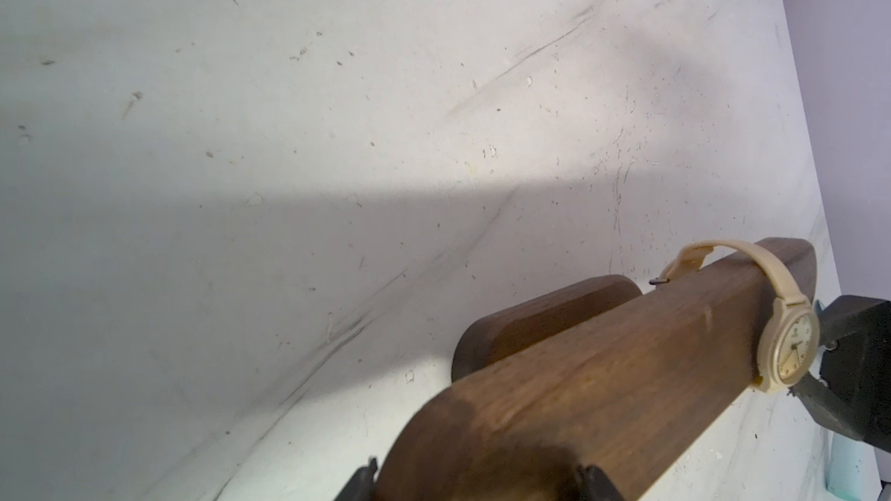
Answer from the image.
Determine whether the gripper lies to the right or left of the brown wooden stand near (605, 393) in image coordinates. left
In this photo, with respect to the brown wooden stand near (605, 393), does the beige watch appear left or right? right
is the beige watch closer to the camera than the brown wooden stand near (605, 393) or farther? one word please farther
